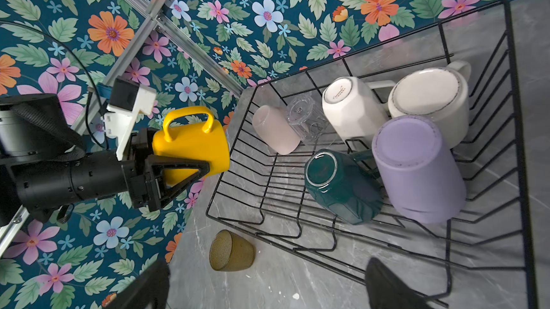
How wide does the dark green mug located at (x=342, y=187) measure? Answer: around 99 mm
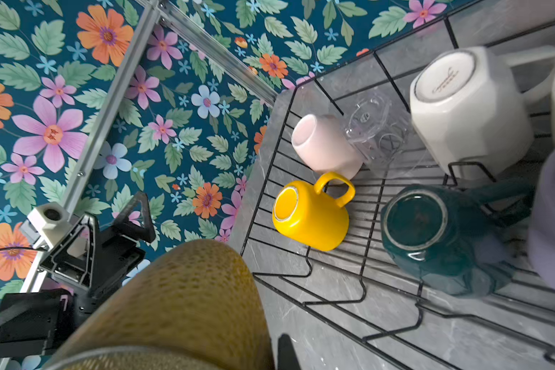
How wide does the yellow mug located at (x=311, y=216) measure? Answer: around 114 mm
